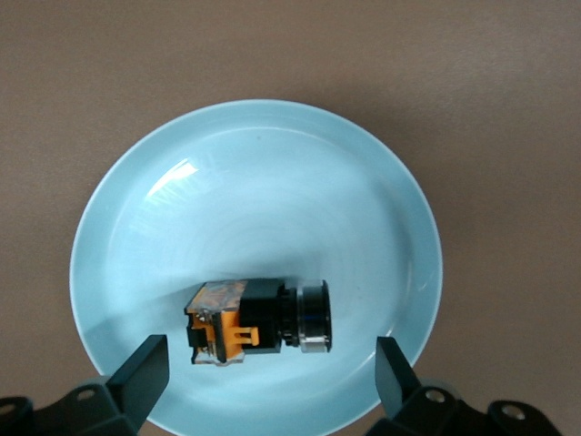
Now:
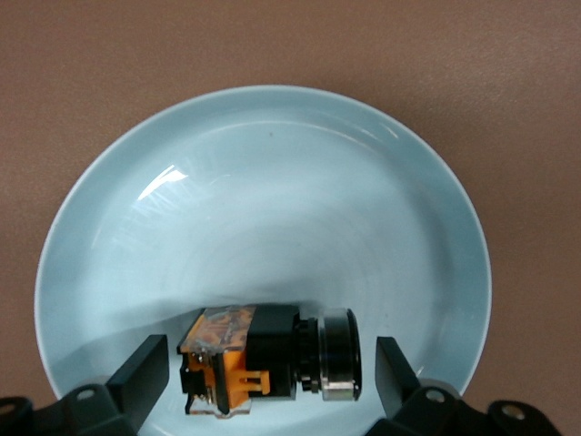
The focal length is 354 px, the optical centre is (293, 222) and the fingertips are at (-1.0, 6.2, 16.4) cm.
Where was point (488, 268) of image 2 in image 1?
[440, 252]
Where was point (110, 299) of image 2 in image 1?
[128, 275]
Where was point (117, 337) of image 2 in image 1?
[135, 308]
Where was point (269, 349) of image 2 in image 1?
[257, 310]
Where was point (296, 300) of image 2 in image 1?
[282, 276]
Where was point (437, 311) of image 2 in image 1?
[401, 286]
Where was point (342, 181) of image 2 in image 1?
[319, 177]
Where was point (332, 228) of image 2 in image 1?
[311, 215]
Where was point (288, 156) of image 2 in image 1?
[274, 155]
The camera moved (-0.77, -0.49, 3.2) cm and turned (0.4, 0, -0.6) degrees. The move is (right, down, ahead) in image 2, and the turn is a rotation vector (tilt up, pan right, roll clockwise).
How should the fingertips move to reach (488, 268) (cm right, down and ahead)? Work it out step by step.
Same point in image 1: (440, 252)
Lens distortion: small
Without the rotation = (440, 252) rotated by (-0.4, 0, 0.6) degrees = (440, 256)
Parallax in x = 440 - 488 = -48 px
Pixels from centre = 440 - 293 = 147 px
Depth = (focal length * move right - pixels from centre * move ahead) / parallax = (354 * (-0.77) - 147 * 3.2) / (-48) = (-272.58 - 470.4) / (-48) = -742.98 / (-48) = 15.5 cm
Right of the camera = (x - centre x) * depth / focal length = (488 - 293) * 15.5 / 354 = 8.5 cm
Down from the camera = (y - centre y) * depth / focal length = (268 - 222) * 15.5 / 354 = 2.0 cm
Offset = (right, down, depth) - fingertips = (8.5, 2.0, 15.5) - (-1.0, 6.2, 16.4) = (9.5, -4.2, -0.9) cm
Between the fingers? no
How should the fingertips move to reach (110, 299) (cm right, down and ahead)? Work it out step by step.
Same point in image 1: (128, 275)
Lens distortion: small
Without the rotation = (128, 275) rotated by (-0.4, 0, 0.6) degrees = (127, 276)
Parallax in y = 276 - 299 = -23 px
Pixels from centre = 276 - 222 = 54 px
Depth = (focal length * move down - pixels from centre * move ahead) / parallax = (354 * (-0.49) - 54 * 3.2) / (-23) = (-173.46 - 172.8) / (-23) = -346.26 / (-23) = 15.1 cm
Right of the camera ~ -8.0 cm
Down from the camera ~ 3.3 cm
Offset = (right, down, depth) - fingertips = (-8.0, 3.3, 15.1) - (-1.0, 6.2, 16.4) = (-7.0, -2.9, -1.3) cm
Between the fingers? no
